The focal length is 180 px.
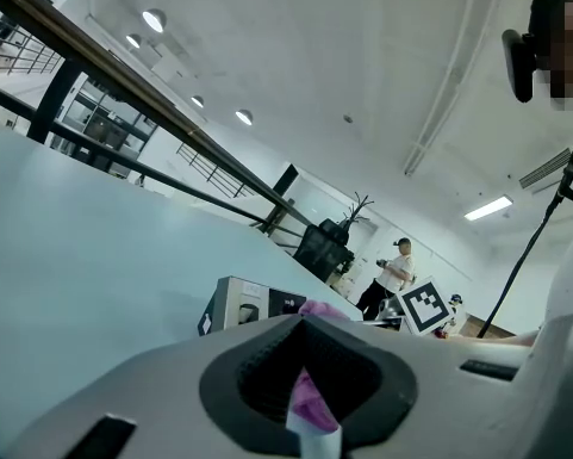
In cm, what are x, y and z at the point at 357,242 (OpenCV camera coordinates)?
(188.4, 36.2, 452.0)

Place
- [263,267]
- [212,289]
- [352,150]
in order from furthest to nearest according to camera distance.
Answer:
[352,150] → [263,267] → [212,289]

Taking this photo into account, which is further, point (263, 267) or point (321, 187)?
point (321, 187)

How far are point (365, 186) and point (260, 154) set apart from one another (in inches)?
129.94

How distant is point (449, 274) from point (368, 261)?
2029mm

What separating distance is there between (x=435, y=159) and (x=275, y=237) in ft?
13.808

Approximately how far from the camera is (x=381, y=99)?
7.977ft

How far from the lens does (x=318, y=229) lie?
5.979ft

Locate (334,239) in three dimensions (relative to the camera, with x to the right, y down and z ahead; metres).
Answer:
(0.507, 0.105, 1.871)

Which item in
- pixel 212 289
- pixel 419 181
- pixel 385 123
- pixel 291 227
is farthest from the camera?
pixel 291 227

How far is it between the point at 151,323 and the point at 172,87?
24.706ft

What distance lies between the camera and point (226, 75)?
4170 mm

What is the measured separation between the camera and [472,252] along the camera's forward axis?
2.972m

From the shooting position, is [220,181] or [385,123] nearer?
[385,123]

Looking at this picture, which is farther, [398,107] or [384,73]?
[398,107]

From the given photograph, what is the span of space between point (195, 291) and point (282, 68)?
14.854ft

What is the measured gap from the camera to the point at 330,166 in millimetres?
4343

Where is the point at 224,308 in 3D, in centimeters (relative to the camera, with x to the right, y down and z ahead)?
(-7.0, 8.8, 19.2)

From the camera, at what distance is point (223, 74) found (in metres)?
4.180

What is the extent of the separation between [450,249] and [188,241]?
16.101 feet

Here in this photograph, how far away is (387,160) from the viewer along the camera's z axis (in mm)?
3809

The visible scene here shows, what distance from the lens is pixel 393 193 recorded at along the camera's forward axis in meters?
3.759

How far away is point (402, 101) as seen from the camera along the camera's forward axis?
2.186m
